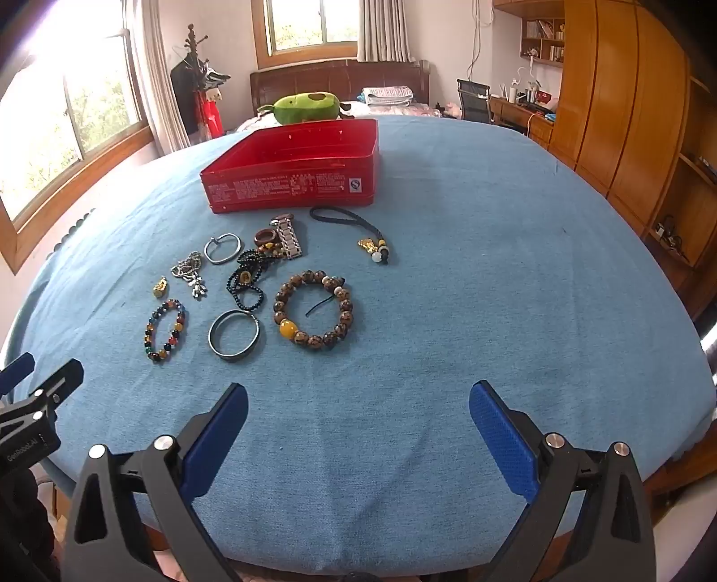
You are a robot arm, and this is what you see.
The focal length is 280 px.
Tell me the distance between the camera and pixel (568,383). Answer in a sentence.
Answer:
The depth is 7.1 inches.
Tell me the distance between the camera and pixel (506,126). Answer in a sentence.
Answer:
The depth is 66.8 inches.
Tell me the distance between the camera and pixel (447,110). Answer in a sentence.
Answer:
The depth is 87.4 inches.
Tell me the distance between the camera and pixel (269,274). Answer in a sentence.
Answer:
The depth is 10.7 inches.
Tell me the distance between the camera and pixel (567,154). Answer in a sentence.
Answer:
The depth is 52.4 inches.
Tell me the distance between the camera and pixel (579,318). Answer in a sentence.
Answer:
The depth is 8.7 inches.
Compute the depth of pixel (431,527) in camera coordinates. Tell me briefly.
Answer:
5.0 inches, roughly.
In the actual world, pixel (447,110) is how far from pixel (568,383)? Tell me briefly.
Answer:
Approximately 118.7 inches.
